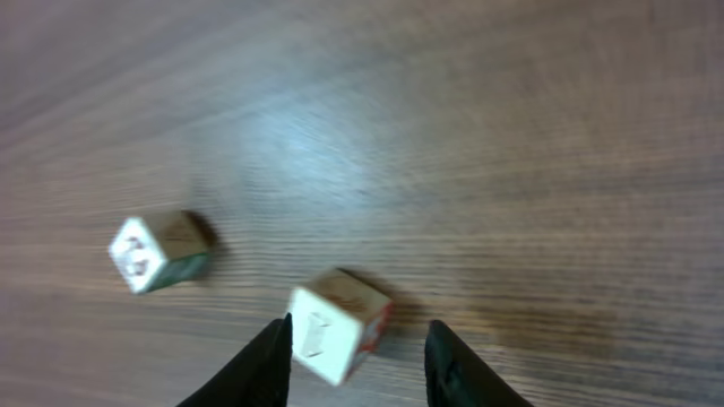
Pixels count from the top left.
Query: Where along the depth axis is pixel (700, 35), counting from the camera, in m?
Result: 0.109 meters
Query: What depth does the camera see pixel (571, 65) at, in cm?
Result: 12.3 centimeters
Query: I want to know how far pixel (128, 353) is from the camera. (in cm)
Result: 24.2 centimeters
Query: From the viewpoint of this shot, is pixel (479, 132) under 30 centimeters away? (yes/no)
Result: Yes
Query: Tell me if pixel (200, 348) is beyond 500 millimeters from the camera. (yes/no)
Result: No
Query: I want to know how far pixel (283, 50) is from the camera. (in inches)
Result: 6.8 inches
